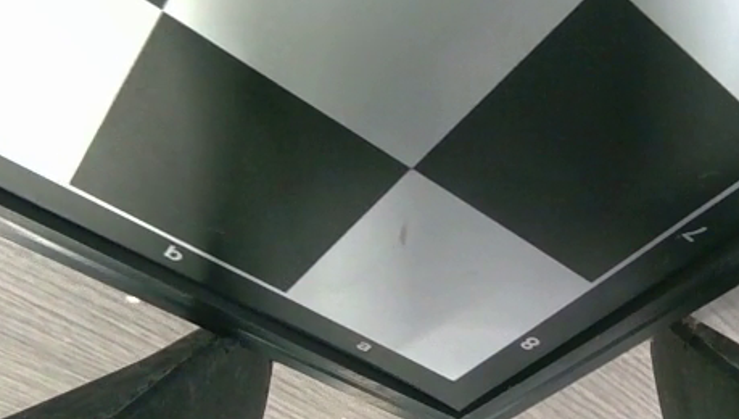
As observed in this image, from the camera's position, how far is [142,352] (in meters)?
0.168

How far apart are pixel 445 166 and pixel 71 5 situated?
0.196 feet

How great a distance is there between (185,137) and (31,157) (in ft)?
0.093

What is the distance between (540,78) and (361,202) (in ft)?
0.127

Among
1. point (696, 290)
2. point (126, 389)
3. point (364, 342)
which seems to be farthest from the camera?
point (364, 342)

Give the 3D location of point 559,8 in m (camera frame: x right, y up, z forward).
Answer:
(0.027, 0.028, 0.096)

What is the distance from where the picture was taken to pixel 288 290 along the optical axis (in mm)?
143

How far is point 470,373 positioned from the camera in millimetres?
153

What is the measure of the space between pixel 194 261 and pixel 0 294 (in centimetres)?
4.9

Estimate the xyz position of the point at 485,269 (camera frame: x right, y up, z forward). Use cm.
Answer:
(2.3, -1.2, 13.2)

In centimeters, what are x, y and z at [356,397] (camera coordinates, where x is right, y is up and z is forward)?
(-0.3, -4.6, 17.2)

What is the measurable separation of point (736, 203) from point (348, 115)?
6.8cm

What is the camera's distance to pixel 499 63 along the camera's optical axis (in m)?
0.103

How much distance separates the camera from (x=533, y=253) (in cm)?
12.8

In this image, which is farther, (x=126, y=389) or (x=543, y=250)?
(x=543, y=250)

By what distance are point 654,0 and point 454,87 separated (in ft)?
0.103

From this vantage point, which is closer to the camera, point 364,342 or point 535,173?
point 535,173

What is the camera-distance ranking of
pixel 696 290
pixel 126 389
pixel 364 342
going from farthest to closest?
pixel 364 342, pixel 696 290, pixel 126 389

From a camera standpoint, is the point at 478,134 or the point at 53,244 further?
the point at 53,244

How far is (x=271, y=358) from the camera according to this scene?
0.154m

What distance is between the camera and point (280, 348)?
0.495 ft

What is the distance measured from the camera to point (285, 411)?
0.589ft

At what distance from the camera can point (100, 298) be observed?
0.515ft
